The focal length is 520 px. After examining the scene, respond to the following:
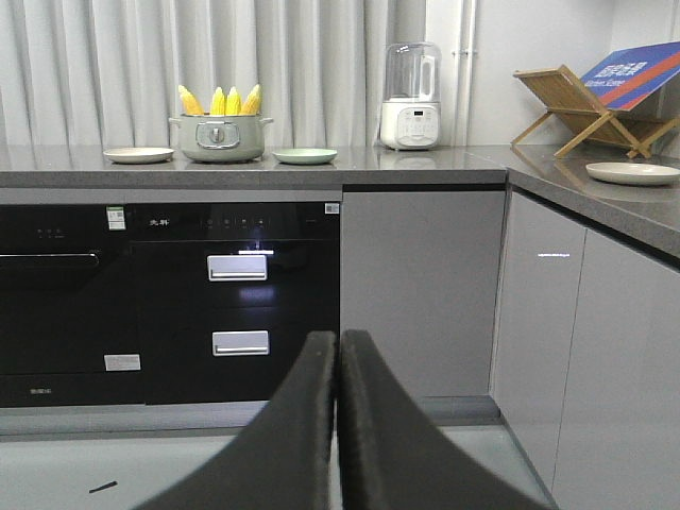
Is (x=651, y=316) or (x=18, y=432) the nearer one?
(x=651, y=316)

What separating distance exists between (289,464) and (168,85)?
2087 mm

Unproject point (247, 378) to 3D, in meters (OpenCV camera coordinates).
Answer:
(-0.284, 0.426, 1.604)

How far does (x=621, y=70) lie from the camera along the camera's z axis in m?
1.754

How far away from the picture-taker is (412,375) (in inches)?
64.08

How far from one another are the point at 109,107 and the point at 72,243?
2.357ft

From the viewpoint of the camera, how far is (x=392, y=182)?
1443 millimetres

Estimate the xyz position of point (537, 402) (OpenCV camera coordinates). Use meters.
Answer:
(0.482, 0.402, 1.304)

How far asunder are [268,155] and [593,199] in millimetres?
1016

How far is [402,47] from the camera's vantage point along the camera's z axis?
1.835m

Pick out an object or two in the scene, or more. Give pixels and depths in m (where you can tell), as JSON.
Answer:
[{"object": "pale plate", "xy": [632, 173]}, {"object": "side counter", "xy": [563, 186], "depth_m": 1.162}, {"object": "green plate", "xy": [303, 155], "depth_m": 1.520}, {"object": "beige plate", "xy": [137, 155], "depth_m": 1.486}]

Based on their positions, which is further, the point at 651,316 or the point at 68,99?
the point at 68,99

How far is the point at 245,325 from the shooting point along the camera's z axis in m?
1.553

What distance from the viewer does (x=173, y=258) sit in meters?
1.481

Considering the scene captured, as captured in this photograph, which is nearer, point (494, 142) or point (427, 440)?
point (427, 440)

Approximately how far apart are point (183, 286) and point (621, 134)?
4.470 feet

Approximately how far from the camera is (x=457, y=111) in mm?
2012

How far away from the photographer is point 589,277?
3.435ft
